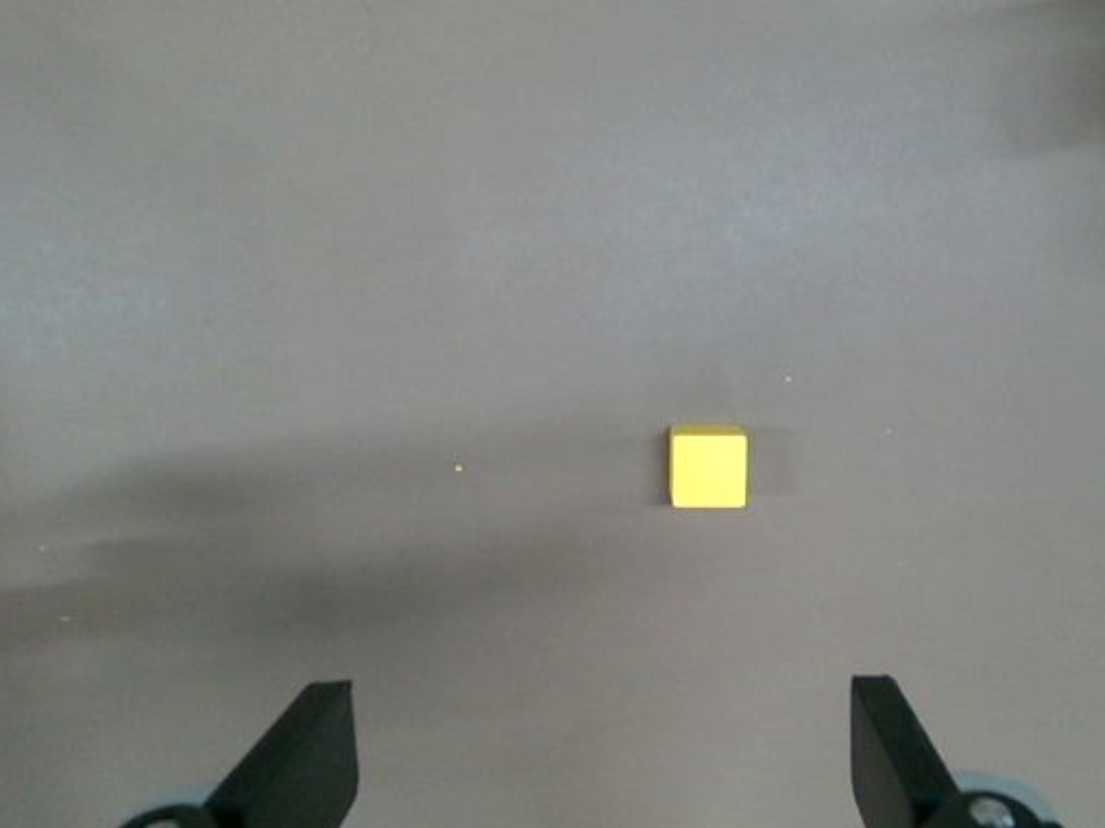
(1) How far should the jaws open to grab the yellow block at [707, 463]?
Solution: about 5.4 cm
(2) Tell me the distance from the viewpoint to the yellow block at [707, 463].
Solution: about 57.2 cm
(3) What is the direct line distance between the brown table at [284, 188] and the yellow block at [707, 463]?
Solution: about 34.9 cm
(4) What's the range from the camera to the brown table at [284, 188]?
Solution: about 58.4 cm
